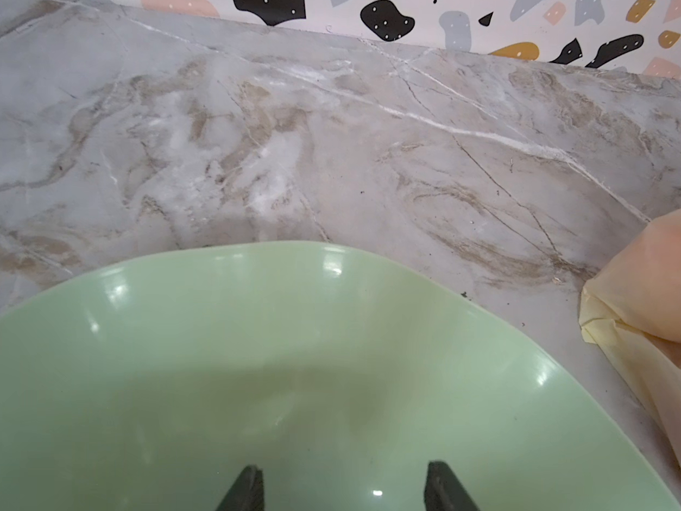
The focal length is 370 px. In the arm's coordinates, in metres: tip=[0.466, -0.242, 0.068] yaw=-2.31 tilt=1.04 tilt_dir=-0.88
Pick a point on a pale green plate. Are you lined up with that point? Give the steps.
Pale green plate: pixel (47, 459)
Spot straight below the gripper: (317, 493)
Gap right in the image ≈ -0.076 m
Gap up in the image ≈ 0.006 m
Image right, in the arm's axes = (cos(yaw), sin(yaw)) = (cos(-2.31), sin(-2.31)) = (-0.674, -0.739)
Image up, in the arm's axes = (-sin(yaw), cos(yaw)) = (0.739, -0.674)
Move = gap right · image right + gap up · image up = -0.076 · (-0.674, -0.739) + 0.006 · (0.739, -0.674) = (0.056, 0.052) m
Goal = tip + move = (0.466, -0.242) + (0.056, 0.052) = (0.522, -0.190) m
Distance to move = √(0.056² + 0.052²) = 0.076 m
Lined up (within 0.02 m)? 0.076 ≥ 0.02, so no
